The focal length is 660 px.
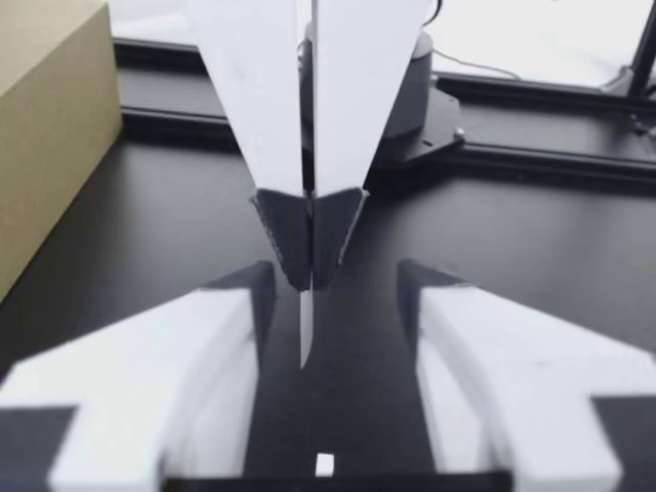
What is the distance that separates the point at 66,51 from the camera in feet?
1.57

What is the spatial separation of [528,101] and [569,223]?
231 millimetres

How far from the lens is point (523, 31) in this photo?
0.87 metres

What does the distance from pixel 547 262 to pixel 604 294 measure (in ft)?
0.16

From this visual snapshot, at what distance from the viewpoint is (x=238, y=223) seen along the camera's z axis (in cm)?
51.2

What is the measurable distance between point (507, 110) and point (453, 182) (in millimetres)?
173

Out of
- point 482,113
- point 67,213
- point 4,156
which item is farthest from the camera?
point 482,113

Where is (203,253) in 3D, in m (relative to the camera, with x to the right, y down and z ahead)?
(-0.106, 0.008, 0.480)

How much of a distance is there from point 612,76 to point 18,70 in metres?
0.63

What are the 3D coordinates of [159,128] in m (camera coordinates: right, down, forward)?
(-0.176, -0.106, 0.610)

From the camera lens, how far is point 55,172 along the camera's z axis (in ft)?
1.59

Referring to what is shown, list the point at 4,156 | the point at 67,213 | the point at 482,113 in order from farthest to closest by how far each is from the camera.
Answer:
the point at 482,113, the point at 67,213, the point at 4,156

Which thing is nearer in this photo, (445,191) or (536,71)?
(445,191)

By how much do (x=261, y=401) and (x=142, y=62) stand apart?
495mm

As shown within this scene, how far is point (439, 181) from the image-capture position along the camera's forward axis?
586 mm

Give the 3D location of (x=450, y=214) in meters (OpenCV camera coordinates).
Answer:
(0.085, -0.023, 0.547)

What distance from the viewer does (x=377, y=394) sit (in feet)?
1.28

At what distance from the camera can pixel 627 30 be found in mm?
764

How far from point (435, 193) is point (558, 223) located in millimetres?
106

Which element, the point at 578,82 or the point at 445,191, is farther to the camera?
the point at 578,82

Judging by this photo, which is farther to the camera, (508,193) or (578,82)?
(578,82)

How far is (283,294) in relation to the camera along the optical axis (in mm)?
451

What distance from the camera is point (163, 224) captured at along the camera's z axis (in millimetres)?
505
